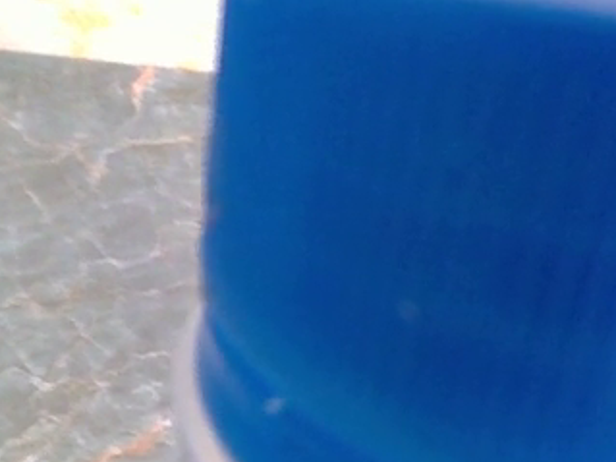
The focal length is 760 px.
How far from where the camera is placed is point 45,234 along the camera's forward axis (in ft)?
1.388

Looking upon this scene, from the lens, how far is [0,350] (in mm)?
380

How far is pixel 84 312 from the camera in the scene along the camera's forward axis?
1.335 feet

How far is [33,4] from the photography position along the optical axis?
1.538 ft

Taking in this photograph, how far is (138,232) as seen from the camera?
446mm

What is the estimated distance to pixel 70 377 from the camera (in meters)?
0.385

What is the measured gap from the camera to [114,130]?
0.479 meters

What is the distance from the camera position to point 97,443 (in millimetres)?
372

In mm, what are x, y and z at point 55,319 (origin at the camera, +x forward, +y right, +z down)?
(399, -128, 46)

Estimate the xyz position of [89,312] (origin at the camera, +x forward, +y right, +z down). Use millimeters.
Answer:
(408, -113, 43)

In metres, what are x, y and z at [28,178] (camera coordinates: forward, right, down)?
(0.438, -0.152, -0.027)

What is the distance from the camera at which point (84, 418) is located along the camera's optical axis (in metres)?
0.376
